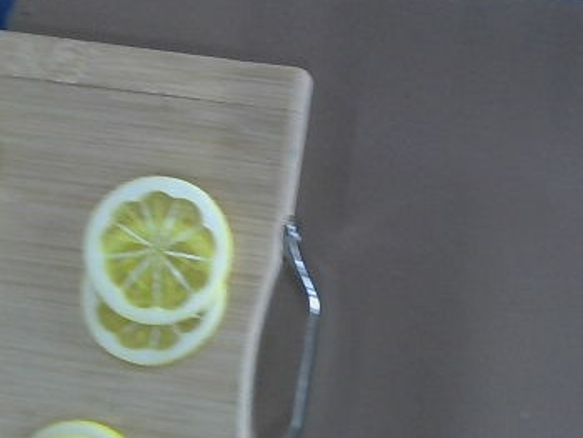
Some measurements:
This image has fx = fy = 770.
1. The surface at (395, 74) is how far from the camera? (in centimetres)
32.1cm
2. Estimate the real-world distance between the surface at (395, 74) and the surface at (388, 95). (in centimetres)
1.0cm
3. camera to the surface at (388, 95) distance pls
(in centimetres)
32.2cm
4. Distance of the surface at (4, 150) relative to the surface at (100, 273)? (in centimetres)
6.8cm
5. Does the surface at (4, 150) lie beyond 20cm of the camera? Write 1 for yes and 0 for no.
1
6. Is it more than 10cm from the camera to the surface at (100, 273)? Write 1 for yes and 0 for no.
1
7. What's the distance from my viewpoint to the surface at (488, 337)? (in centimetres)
31.5cm
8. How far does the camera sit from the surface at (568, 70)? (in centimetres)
30.8cm
